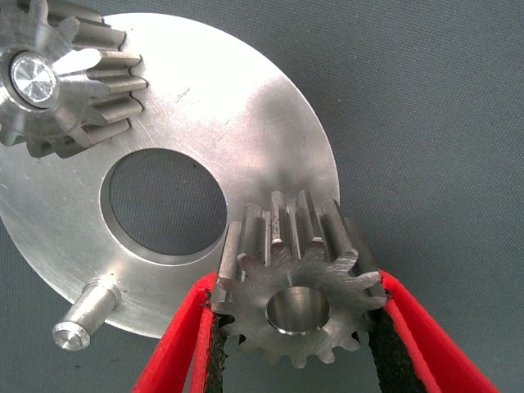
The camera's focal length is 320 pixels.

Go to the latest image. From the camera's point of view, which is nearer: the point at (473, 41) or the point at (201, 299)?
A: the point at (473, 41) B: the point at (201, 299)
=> B
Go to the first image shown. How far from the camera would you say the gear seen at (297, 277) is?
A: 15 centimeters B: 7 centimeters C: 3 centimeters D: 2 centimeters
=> B
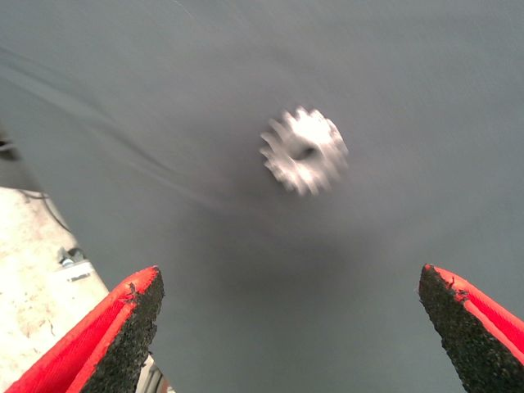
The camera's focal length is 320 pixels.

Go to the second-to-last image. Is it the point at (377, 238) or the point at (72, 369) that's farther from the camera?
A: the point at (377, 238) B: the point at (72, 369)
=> B
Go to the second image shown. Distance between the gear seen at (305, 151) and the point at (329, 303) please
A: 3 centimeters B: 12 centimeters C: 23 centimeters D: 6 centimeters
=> B
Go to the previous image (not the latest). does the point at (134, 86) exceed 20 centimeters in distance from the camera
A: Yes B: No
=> B
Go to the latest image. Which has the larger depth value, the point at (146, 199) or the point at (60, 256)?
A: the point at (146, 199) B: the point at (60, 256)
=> B
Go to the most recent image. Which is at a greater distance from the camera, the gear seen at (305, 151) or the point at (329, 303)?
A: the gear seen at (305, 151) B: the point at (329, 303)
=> B
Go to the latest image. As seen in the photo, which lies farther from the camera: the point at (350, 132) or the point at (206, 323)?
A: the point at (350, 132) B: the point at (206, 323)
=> B
